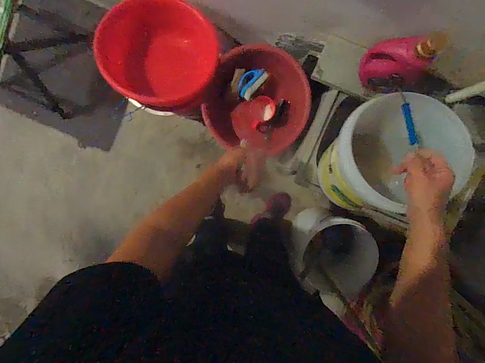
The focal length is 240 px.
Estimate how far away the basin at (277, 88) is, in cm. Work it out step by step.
Edge pixels: (268, 44), (268, 155)
True span ≈ 42.1 cm
Span in pixels = 155 − 44 = 111 px
Depth = focal length × true span ÷ span in pixels = 240 × 42.1 ÷ 111 = 91.0 cm
